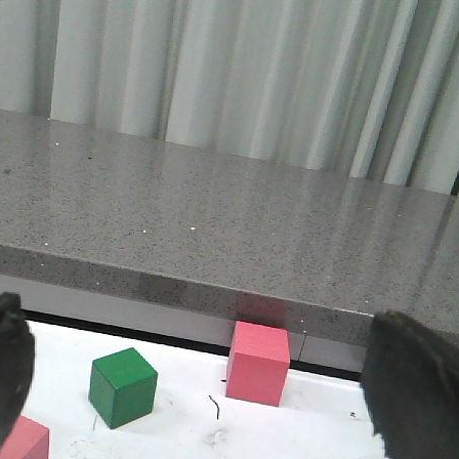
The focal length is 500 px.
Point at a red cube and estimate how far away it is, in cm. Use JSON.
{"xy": [258, 361], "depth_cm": 52.8}
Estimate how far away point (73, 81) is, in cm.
116.4
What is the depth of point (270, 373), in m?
0.533
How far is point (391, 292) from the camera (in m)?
0.643
